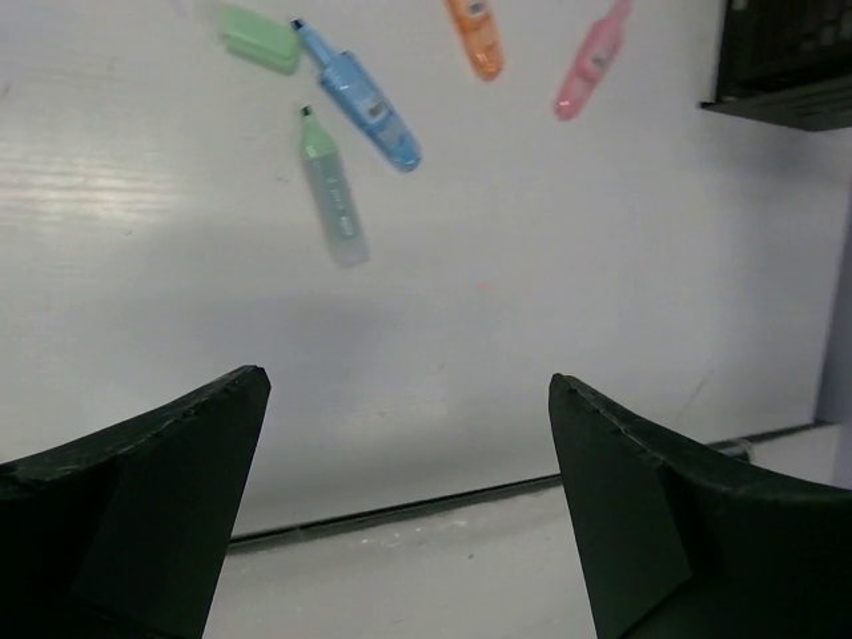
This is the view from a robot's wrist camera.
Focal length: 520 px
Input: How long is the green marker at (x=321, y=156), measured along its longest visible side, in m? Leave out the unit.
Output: 0.104
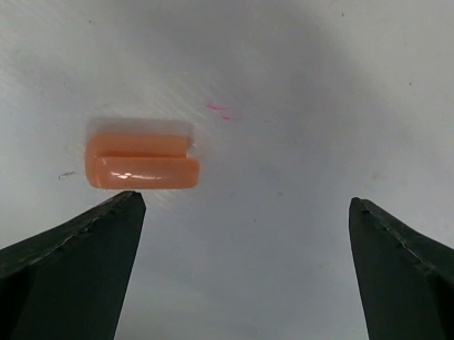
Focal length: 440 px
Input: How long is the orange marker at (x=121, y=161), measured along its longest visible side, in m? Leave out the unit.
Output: 0.045
